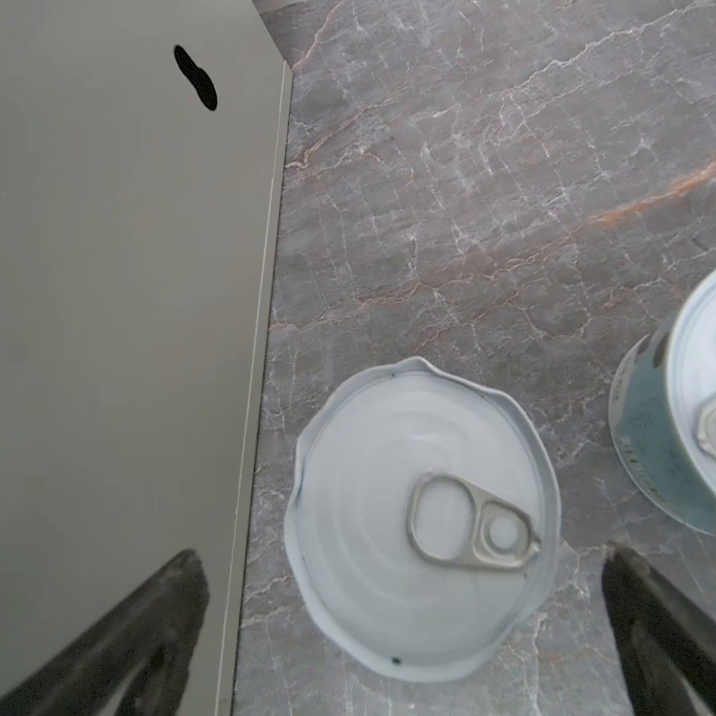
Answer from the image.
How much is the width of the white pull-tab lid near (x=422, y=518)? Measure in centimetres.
approx. 7.2 centimetres
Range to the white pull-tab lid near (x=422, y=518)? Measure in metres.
approx. 0.107 metres
